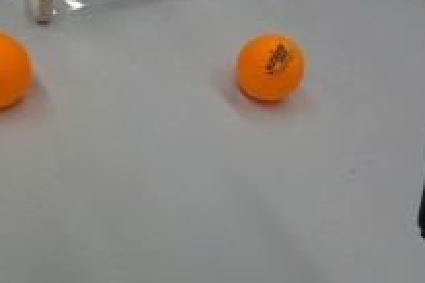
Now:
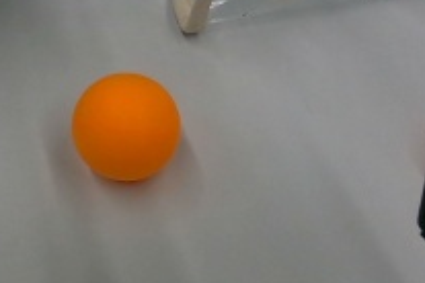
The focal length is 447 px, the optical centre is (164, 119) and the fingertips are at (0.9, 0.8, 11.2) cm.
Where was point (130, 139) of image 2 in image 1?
out of view
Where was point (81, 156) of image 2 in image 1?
out of view
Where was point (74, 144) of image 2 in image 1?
out of view
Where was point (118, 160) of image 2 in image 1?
out of view
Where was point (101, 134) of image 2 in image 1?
out of view
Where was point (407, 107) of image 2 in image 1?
[206, 53]
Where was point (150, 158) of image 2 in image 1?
[11, 89]
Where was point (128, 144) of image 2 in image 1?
out of view
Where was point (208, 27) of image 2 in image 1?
[56, 16]
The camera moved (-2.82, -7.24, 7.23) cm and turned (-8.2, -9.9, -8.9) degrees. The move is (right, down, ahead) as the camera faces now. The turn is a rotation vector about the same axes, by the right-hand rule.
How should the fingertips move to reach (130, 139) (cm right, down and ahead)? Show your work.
Match in image 1: out of view, so can't triangulate
Depth ≈ 15.2 cm
Right of the camera = (x − centre x) × depth / focal length = (130 − 164) × 15.2 / 447 = -1.2 cm
Down from the camera = (y − centre y) × depth / focal length = (139 − 119) × 15.2 / 447 = 0.7 cm
Offset = (right, down, depth) − fingertips = (-1.2, 0.7, 15.2) − (0.9, 0.8, 11.2) = (-2.1, -0.1, 4.0) cm
Between the fingers? no
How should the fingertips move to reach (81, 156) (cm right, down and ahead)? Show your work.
Match in image 1: out of view, so can't triangulate
Depth ≈ 16.4 cm
Right of the camera = (x − centre x) × depth / focal length = (81 − 164) × 16.4 / 447 = -3.0 cm
Down from the camera = (y − centre y) × depth / focal length = (156 − 119) × 16.4 / 447 = 1.4 cm
Offset = (right, down, depth) − fingertips = (-3.0, 1.4, 16.4) − (0.9, 0.8, 11.2) = (-3.9, 0.6, 5.2) cm
Between the fingers? no
